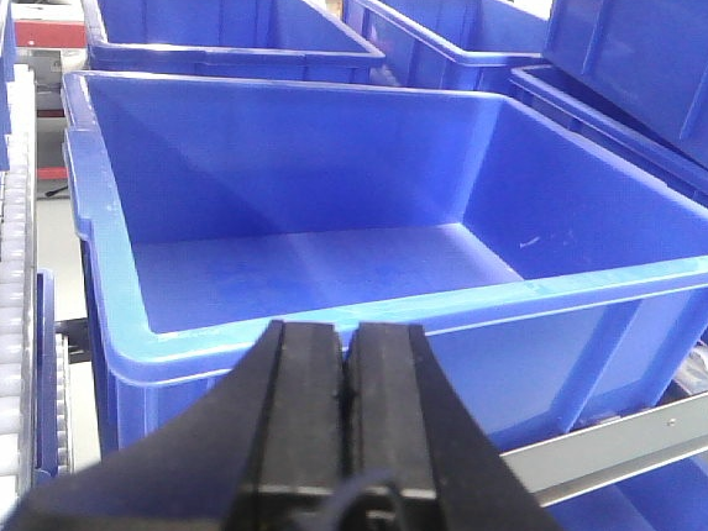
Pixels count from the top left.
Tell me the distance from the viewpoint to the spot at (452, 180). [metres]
0.712 m.
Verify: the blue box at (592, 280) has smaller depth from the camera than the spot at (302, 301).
Yes.
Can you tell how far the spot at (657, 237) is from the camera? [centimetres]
53.6 cm.
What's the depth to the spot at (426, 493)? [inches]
2.9 in.
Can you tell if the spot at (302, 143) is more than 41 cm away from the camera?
Yes.
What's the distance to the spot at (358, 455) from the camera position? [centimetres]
8.2 cm.
